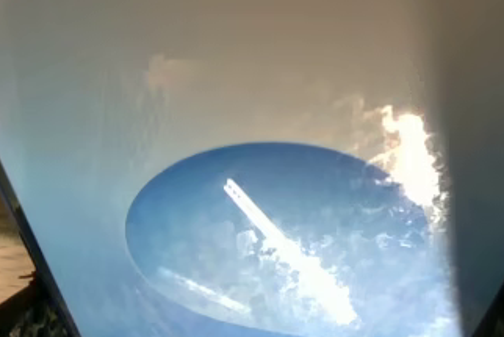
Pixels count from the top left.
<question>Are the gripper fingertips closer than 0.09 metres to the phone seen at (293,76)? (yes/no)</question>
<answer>yes</answer>
